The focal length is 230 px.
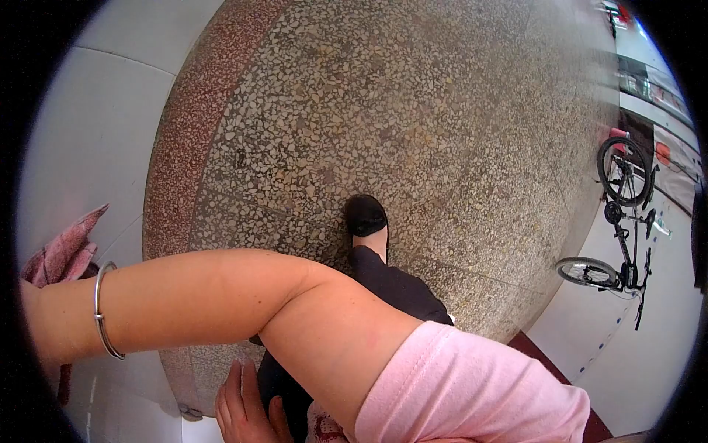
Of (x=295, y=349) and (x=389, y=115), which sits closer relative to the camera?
(x=295, y=349)

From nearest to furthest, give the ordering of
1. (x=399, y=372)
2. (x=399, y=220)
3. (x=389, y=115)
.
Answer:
(x=399, y=372) → (x=389, y=115) → (x=399, y=220)

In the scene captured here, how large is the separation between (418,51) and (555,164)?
877 mm

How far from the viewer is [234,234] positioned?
0.440 m

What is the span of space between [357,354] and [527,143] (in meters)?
0.894

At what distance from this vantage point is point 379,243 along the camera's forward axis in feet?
1.683

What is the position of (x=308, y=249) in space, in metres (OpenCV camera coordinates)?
(-0.130, 0.032, 0.522)

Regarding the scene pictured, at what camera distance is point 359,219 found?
0.484 metres

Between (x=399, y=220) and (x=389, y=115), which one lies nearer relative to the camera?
(x=389, y=115)

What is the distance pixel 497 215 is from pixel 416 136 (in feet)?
1.513

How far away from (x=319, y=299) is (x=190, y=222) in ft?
1.414

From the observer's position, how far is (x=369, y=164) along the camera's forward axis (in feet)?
1.580

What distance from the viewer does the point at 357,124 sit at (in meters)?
0.431

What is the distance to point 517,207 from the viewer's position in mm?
758

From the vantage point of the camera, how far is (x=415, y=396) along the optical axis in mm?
90

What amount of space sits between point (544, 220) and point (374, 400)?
1.264m

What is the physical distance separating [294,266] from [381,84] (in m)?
0.432

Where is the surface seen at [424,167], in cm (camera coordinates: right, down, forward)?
(14.9, -16.6, 52.8)

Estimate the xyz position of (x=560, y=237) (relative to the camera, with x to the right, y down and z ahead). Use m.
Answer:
(1.373, 0.016, 1.143)

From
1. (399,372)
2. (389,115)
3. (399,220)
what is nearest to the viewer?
(399,372)

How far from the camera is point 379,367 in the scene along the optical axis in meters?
0.102

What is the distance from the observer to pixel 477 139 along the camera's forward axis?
0.547m
